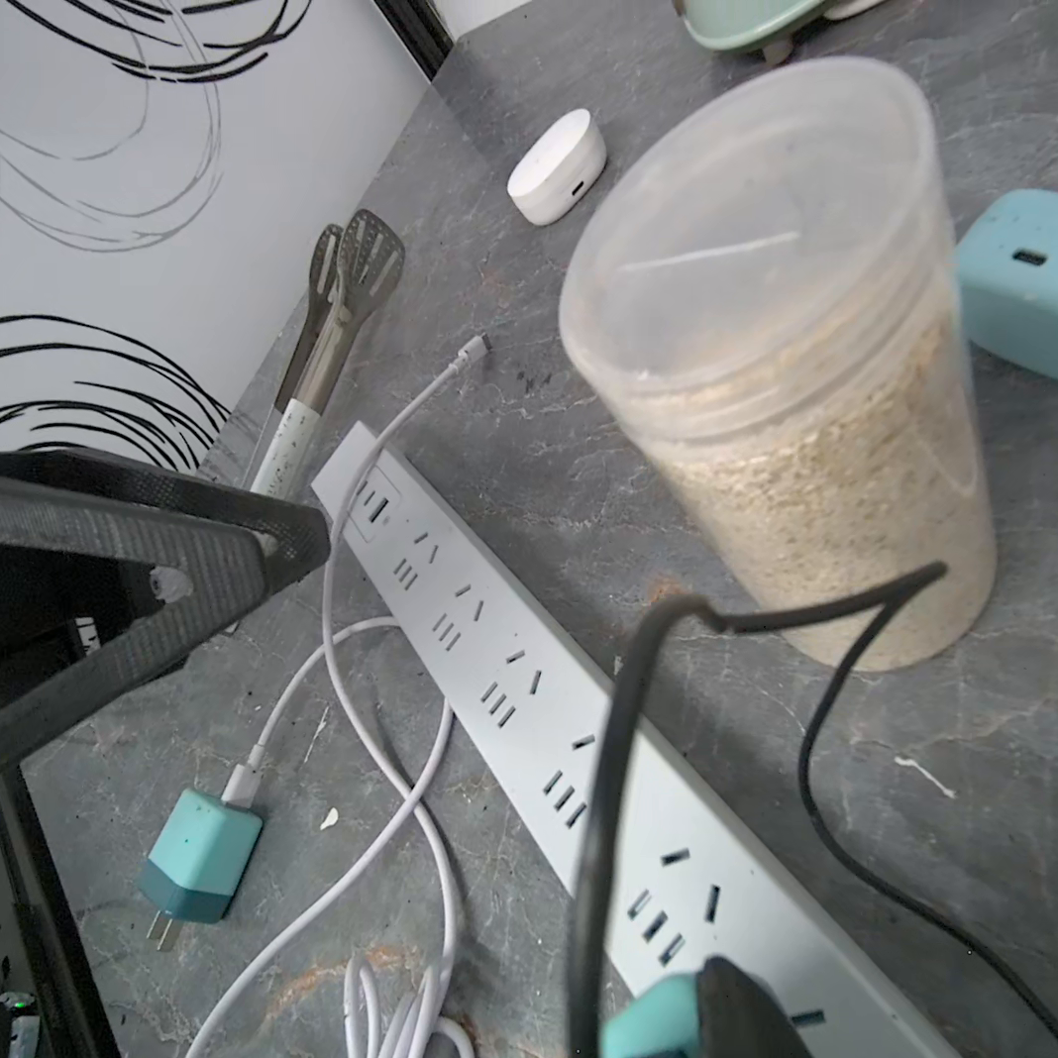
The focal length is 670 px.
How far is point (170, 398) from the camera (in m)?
0.550
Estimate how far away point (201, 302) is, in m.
0.551
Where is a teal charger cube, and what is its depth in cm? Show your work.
Position in the image: (202, 852)
Edges: (158, 840), (239, 879)
Apparent size = sqrt((239 - 158)^2 + (879 - 840)^2) = 90 px
Actual size: about 3.8 cm
Depth = focal length * actual size / apparent size = 670 * 3.8 / 90 = 28.3 cm
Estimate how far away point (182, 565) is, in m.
0.127
